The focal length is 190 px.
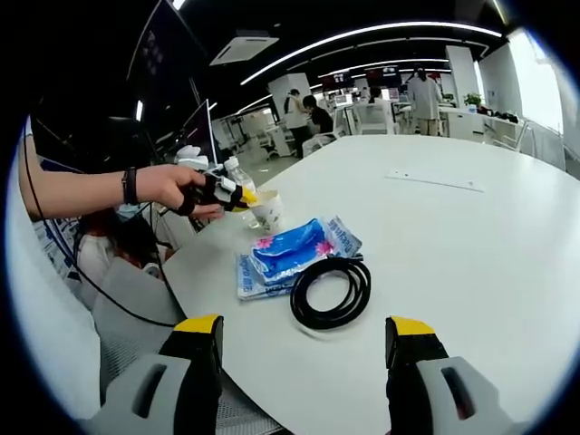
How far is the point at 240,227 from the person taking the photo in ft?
1.653

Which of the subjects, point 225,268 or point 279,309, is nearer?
point 279,309

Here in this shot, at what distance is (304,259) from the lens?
30.7cm

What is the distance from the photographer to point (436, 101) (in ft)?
5.396

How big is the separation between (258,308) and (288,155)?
13.032ft

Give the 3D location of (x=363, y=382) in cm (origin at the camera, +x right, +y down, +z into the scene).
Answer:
(6.8, 16.4, 14.3)

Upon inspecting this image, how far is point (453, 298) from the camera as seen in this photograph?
6.95 inches

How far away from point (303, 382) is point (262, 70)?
213.26 inches

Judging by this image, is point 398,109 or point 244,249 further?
point 398,109

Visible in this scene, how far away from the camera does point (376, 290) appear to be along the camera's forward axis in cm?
23.7

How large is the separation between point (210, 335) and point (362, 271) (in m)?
0.232

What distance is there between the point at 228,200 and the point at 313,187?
0.299 meters

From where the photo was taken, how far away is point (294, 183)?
646 mm

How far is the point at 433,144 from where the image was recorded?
0.635m

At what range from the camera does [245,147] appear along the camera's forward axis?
4.614 m

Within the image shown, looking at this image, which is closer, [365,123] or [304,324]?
[304,324]

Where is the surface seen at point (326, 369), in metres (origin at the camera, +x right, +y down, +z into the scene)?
(0.031, 0.159, 0.170)
